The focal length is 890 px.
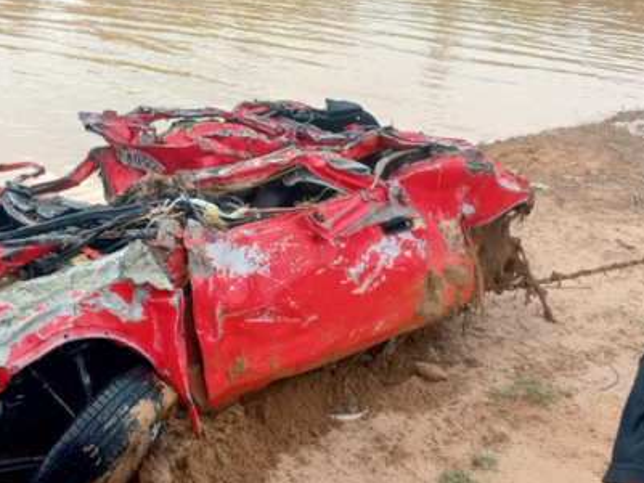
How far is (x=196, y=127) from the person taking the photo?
5.76 meters

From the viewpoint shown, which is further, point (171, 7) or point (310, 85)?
point (171, 7)

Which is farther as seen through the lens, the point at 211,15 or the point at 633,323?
the point at 211,15

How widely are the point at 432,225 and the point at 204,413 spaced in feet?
5.32

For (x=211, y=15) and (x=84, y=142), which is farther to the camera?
(x=211, y=15)

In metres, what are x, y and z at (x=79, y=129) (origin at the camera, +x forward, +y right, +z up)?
(10.95, -3.05, 1.42)

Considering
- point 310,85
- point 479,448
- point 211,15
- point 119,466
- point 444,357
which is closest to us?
point 119,466

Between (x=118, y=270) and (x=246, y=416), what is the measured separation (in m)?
1.04

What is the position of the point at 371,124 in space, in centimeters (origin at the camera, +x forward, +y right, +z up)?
(639, 35, 84)

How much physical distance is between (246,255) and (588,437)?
202 cm

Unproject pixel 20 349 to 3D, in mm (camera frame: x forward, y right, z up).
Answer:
(3218, -1123, -402)

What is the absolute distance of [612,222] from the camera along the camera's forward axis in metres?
8.07

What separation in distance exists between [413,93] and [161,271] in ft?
37.8

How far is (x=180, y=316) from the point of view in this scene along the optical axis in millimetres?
3667

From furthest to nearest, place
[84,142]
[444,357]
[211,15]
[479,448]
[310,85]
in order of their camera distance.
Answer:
[211,15]
[310,85]
[84,142]
[444,357]
[479,448]

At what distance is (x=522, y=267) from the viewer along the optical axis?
5.56 meters

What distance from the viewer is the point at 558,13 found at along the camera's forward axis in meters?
25.3

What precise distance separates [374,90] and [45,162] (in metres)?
6.65

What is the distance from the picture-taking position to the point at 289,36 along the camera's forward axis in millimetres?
18973

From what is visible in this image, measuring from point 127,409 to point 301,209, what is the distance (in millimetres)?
1341

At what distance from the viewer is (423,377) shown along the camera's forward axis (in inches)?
196

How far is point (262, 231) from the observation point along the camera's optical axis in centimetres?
407

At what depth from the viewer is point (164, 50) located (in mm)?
16322
